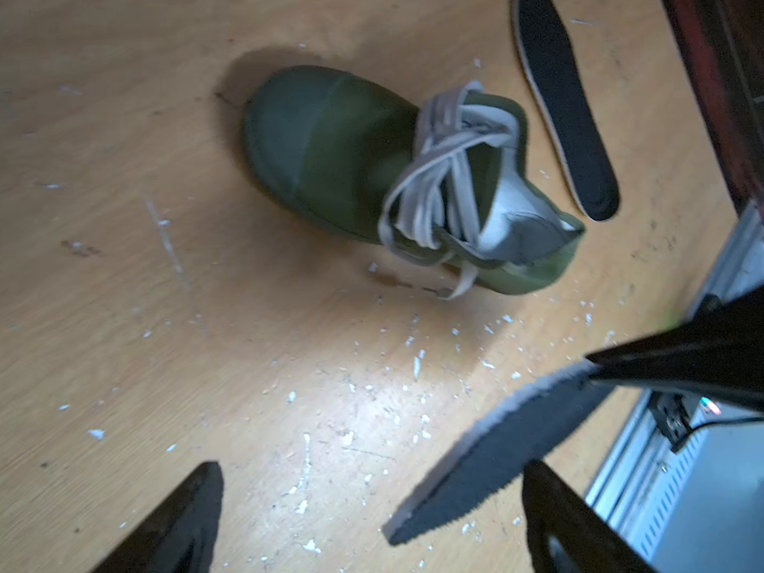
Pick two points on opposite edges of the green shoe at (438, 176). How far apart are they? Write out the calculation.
Actual size ~ 25.7 cm
Endpoints: (269, 79), (573, 253)
Apparent size = sqrt((573 - 269)**2 + (253 - 79)**2) = 350 px
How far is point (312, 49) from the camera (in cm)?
26.8
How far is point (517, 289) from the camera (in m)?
0.29
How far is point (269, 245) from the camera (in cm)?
24.8
